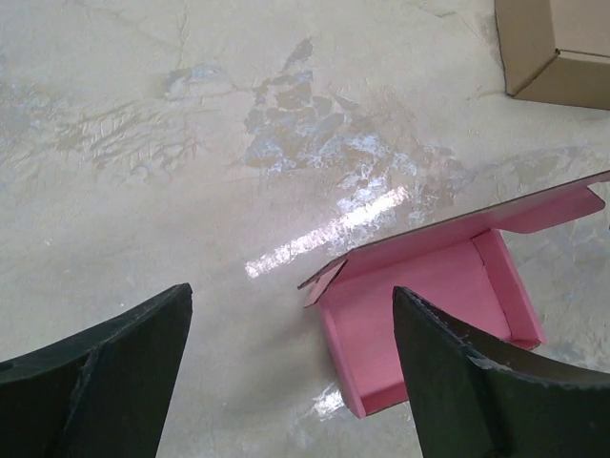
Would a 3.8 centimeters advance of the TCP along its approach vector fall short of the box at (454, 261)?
yes
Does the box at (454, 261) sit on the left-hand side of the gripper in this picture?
no
